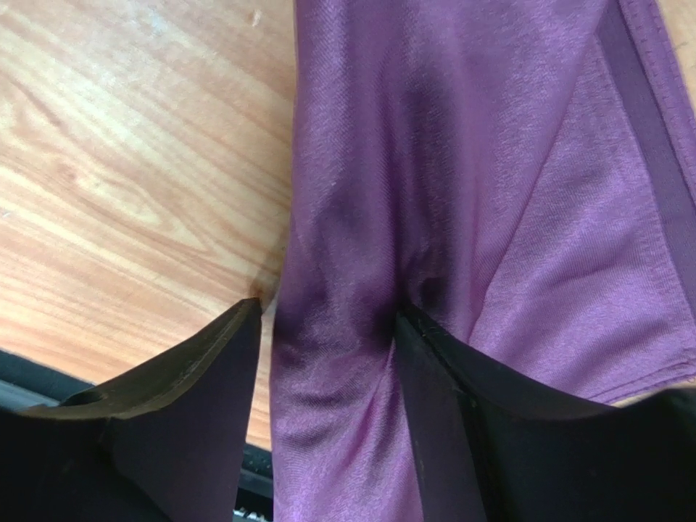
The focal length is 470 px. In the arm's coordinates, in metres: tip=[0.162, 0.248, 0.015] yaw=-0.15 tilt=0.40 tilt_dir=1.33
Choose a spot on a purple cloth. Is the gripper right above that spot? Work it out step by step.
Purple cloth: at (506, 200)
Spot straight below the gripper: (329, 313)
Error right in the image ≈ 0.050 m
Error up in the image ≈ 0.037 m
Image right, in the arm's axes = (cos(yaw), sin(yaw)) = (cos(-0.15), sin(-0.15)) = (0.989, -0.149)
Image up, in the arm's axes = (-sin(yaw), cos(yaw)) = (0.149, 0.989)
Move = error right × image right + error up × image up = 0.050 × (0.989, -0.149) + 0.037 × (0.149, 0.989) = (0.055, 0.029) m
Target = tip + move = (0.162, 0.248) + (0.055, 0.029) = (0.217, 0.277) m
Distance to move = √(0.055² + 0.029²) = 0.062 m
Lined up (within 0.02 m)? 0.062 ≥ 0.02, so no
